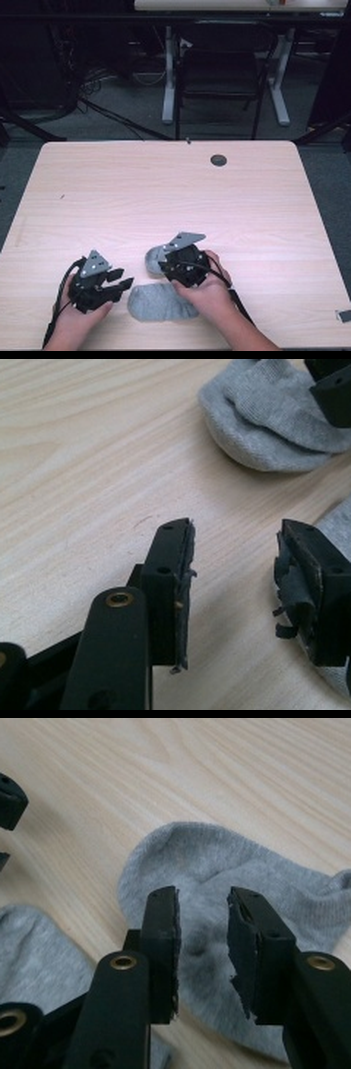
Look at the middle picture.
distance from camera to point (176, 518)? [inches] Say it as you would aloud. six inches
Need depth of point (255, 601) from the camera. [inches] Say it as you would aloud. five inches
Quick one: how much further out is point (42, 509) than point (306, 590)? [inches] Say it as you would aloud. three inches
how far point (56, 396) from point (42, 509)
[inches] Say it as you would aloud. three inches
